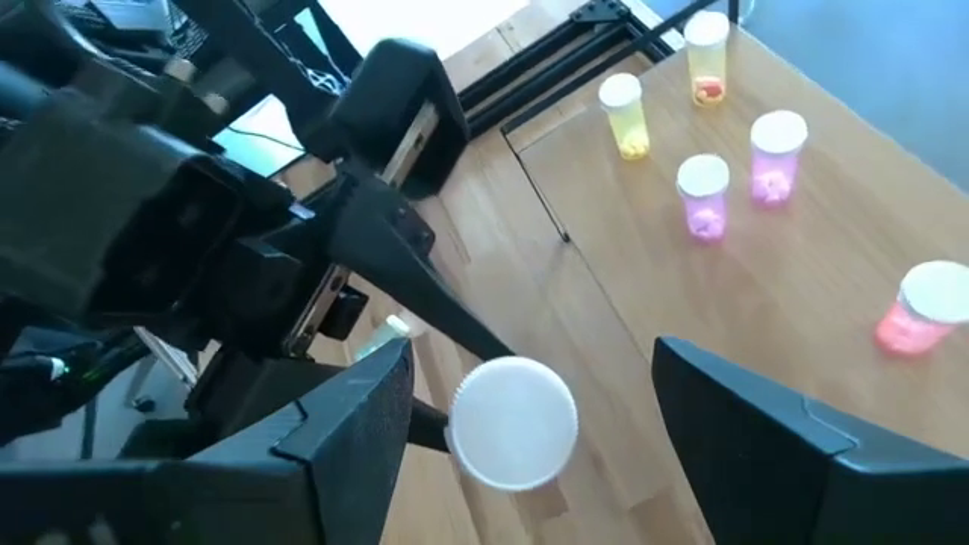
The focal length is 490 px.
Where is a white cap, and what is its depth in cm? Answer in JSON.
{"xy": [778, 130], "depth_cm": 26.2}
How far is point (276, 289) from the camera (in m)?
0.16
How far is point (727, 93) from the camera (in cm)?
35.4
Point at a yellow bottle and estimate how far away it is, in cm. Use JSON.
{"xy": [621, 90], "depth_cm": 31.8}
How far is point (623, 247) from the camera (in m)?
0.34
